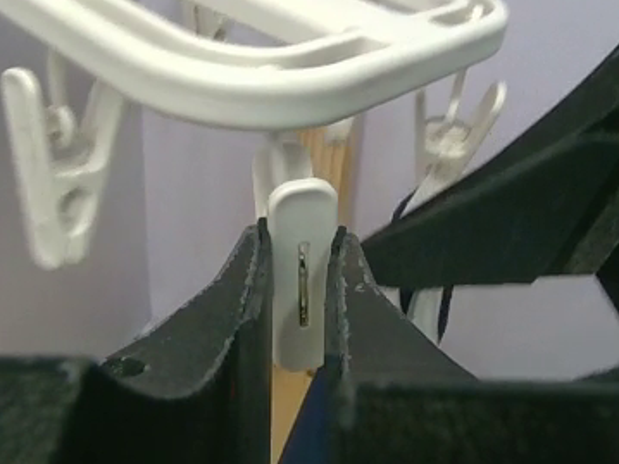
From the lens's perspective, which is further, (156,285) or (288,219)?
(156,285)

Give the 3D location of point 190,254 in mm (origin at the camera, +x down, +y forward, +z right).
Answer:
(23, 729, -126)

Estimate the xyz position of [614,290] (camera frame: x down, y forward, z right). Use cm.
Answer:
(1.6, 18.9, 8.6)

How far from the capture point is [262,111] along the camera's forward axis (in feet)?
0.36

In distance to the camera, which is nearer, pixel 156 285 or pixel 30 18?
pixel 30 18

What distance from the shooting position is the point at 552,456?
0.102ft

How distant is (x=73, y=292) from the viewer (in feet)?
2.10

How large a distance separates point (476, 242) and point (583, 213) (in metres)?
0.03

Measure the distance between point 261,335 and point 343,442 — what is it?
57 millimetres

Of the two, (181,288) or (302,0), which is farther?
(181,288)

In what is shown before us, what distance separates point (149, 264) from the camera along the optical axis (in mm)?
759

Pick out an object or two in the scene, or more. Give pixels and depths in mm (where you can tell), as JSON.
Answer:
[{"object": "white clip", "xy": [300, 209], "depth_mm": 132}, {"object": "hanger", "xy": [219, 90]}]

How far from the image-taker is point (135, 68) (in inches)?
4.52

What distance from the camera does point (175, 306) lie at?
773mm

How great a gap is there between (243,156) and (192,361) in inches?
22.66

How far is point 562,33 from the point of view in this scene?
49.0 centimetres

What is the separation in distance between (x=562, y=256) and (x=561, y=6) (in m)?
0.36

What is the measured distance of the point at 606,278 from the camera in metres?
0.19
